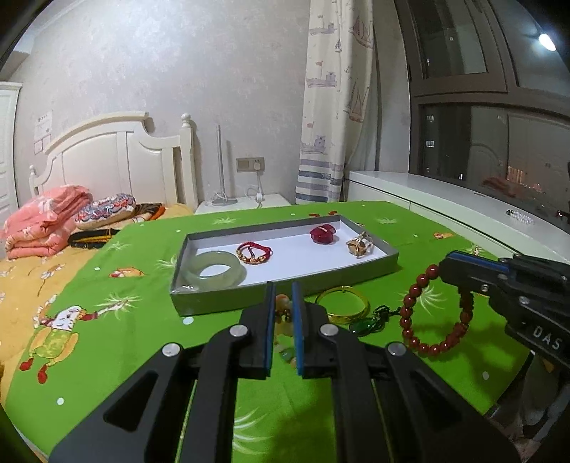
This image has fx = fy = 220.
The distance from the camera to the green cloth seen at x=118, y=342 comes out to 15.9 cm.
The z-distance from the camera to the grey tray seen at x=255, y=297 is 22.5 cm.
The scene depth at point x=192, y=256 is 29.8 cm.
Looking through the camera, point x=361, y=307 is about 22.4 cm away.
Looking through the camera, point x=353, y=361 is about 6.1 cm away.
